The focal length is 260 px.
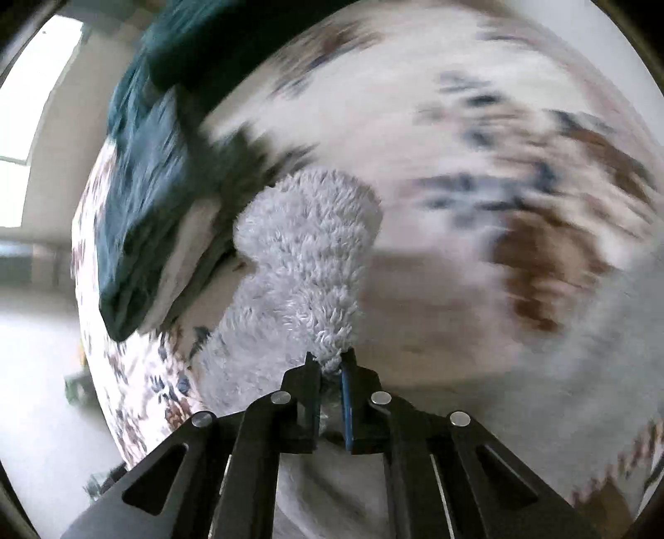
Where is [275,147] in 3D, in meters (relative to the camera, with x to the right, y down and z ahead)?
(-0.054, -0.131, 0.222)

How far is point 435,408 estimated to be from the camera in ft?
0.487

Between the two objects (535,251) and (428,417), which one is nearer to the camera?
(428,417)

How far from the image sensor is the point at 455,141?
0.158 m

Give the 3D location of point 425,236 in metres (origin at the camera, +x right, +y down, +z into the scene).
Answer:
(0.064, -0.031, 0.164)

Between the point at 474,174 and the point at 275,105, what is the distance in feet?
0.704

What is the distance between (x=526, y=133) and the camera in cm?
13.4

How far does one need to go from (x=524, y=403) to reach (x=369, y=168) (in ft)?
0.686

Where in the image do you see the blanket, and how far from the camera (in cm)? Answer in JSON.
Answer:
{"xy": [436, 137], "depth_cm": 16.4}

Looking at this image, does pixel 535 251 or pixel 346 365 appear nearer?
pixel 346 365

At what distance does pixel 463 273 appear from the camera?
15.2 cm

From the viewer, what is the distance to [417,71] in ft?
0.564

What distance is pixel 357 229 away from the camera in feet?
0.370

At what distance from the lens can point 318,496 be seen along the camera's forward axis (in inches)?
6.63

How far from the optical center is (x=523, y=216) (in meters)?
0.137

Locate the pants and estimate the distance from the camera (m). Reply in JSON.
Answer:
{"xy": [307, 257], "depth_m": 0.114}

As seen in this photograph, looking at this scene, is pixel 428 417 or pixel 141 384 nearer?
pixel 428 417

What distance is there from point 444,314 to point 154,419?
0.424 m

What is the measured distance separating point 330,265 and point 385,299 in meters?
0.074
